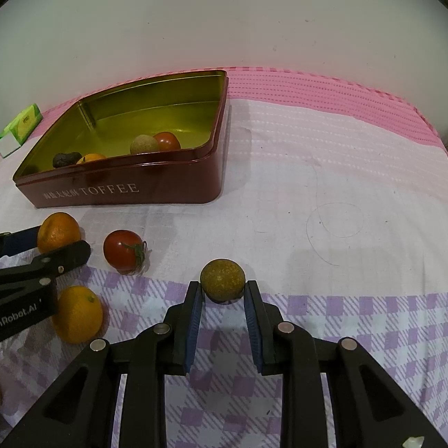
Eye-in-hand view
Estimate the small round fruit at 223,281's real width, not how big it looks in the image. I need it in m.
roughly 0.026 m
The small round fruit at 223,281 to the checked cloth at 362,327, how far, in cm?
roughly 9.8 cm
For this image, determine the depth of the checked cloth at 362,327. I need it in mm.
roughly 107 mm
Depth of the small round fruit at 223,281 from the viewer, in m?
roughly 0.110 m
